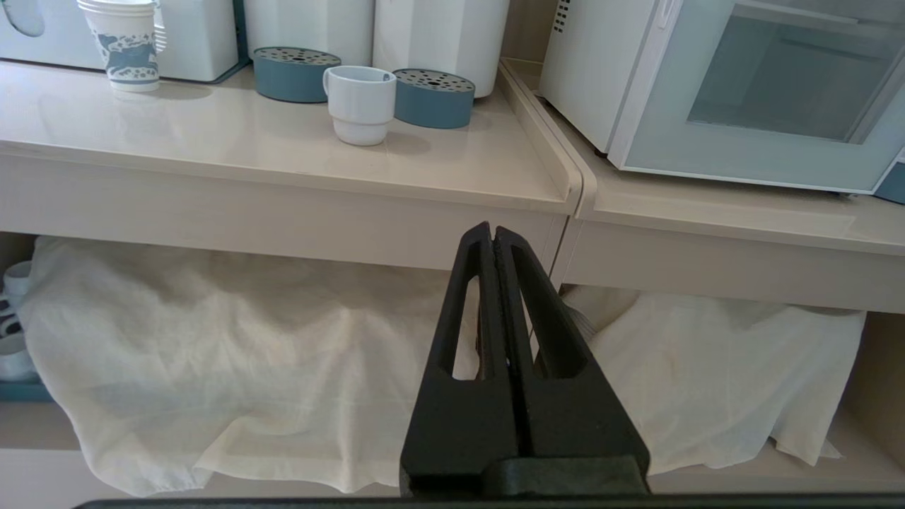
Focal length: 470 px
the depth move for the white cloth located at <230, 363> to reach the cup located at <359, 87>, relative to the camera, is closer
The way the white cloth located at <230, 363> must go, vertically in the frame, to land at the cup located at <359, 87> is up.
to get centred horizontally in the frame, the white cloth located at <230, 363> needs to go right.
